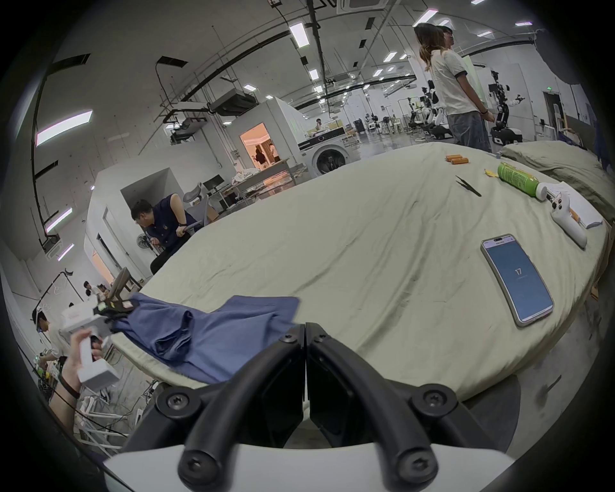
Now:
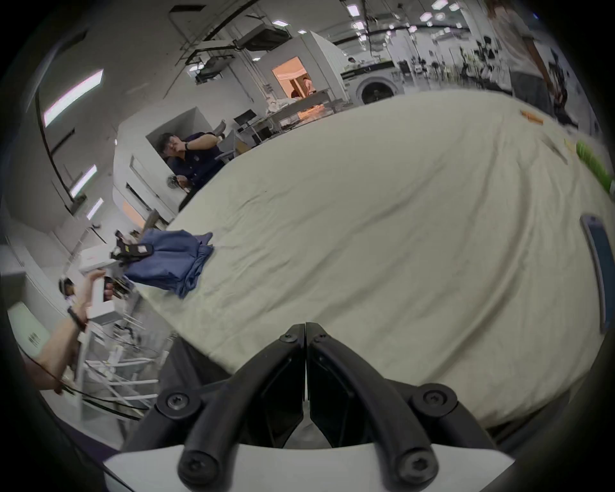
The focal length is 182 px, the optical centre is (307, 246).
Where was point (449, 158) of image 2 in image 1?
[364, 229]
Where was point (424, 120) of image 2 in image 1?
[355, 194]
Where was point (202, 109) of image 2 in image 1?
[174, 171]
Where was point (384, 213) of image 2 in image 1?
[309, 282]
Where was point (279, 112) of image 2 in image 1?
[244, 182]
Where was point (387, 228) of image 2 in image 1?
[310, 293]
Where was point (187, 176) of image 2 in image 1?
[158, 239]
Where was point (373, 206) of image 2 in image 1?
[303, 278]
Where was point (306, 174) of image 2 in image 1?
[261, 252]
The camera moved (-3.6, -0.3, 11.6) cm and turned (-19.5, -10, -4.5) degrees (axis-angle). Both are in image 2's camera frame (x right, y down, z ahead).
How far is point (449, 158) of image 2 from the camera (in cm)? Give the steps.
In image 1: (364, 229)
Lens distortion: too large to triangulate
Depth ≈ 22.1 cm
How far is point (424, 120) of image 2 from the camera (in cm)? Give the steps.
In image 1: (355, 194)
Lens distortion: too large to triangulate
Depth ≈ 34.6 cm
